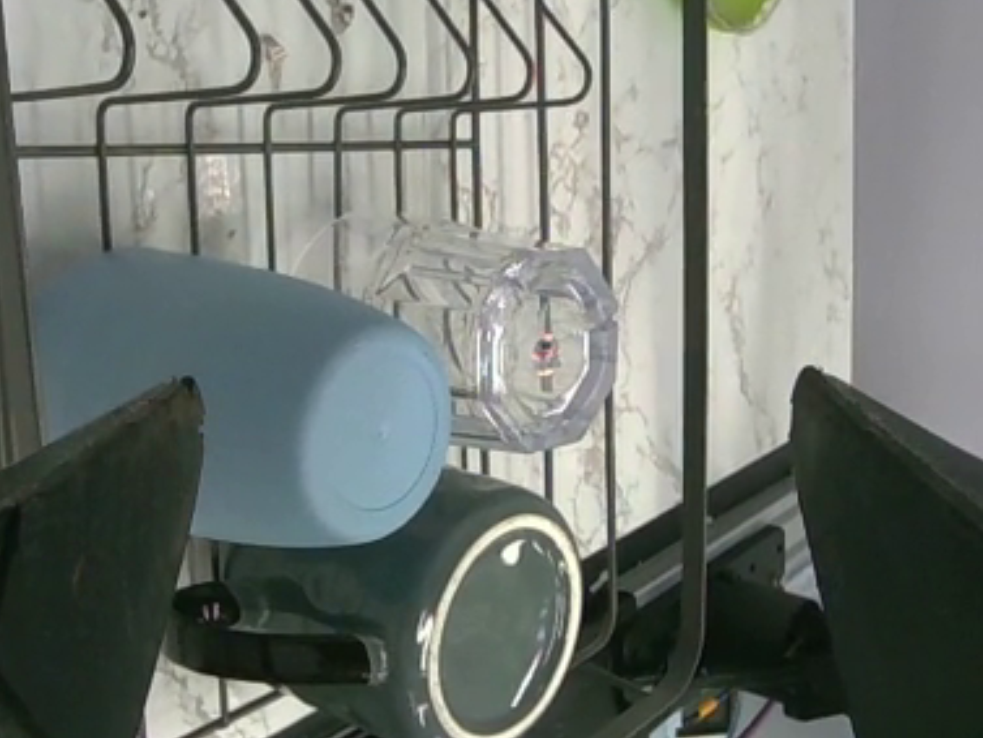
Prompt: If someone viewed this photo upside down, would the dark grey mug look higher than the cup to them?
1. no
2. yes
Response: 2. yes

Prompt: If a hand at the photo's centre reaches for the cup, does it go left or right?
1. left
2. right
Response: 1. left

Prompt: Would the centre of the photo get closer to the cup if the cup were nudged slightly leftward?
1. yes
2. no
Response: 2. no

